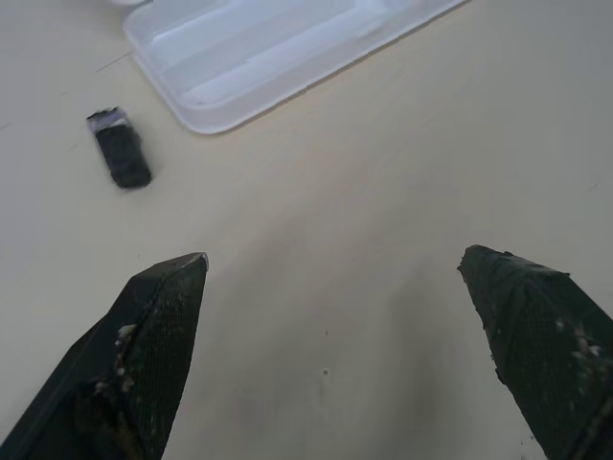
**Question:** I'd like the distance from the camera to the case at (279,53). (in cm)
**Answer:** Depth: 20.4 centimeters.

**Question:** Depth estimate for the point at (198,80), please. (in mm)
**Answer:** 196 millimeters or so.

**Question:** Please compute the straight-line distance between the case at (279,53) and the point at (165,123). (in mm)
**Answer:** ~73 millimeters

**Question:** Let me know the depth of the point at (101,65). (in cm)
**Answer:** About 20.6 centimeters from the camera.

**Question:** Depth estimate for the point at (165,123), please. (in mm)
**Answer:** It's about 184 millimeters away.

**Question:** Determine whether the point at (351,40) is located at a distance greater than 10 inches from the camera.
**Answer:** No

